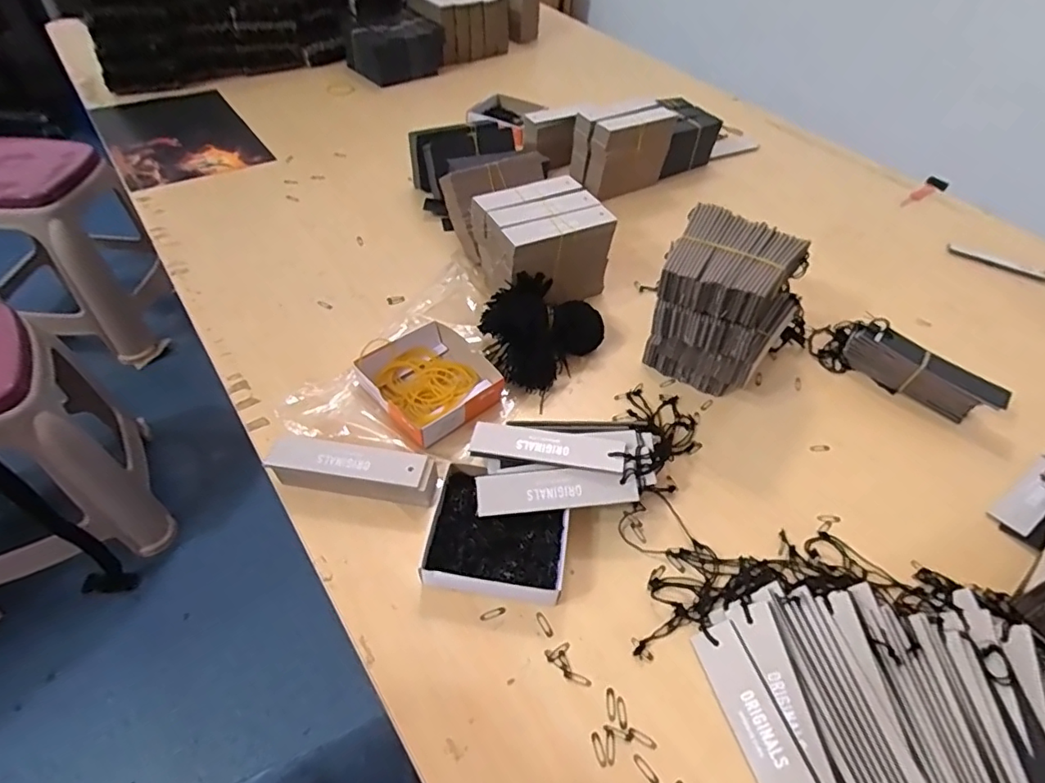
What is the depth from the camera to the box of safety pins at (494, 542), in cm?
43.4
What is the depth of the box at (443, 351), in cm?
53.9
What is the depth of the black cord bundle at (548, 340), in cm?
57.8
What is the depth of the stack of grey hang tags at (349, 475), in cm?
46.3
